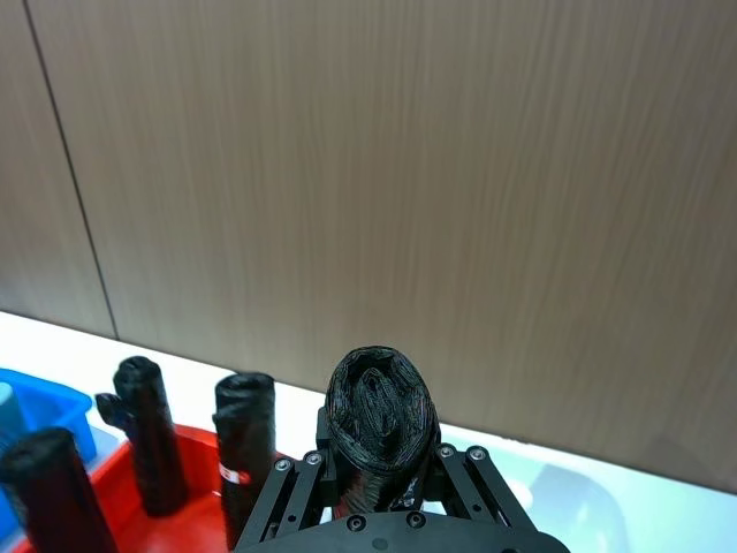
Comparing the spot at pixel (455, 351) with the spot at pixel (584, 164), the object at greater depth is the spot at pixel (455, 351).
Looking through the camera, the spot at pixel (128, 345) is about 667 mm away.
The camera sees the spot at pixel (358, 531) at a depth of 111 mm.
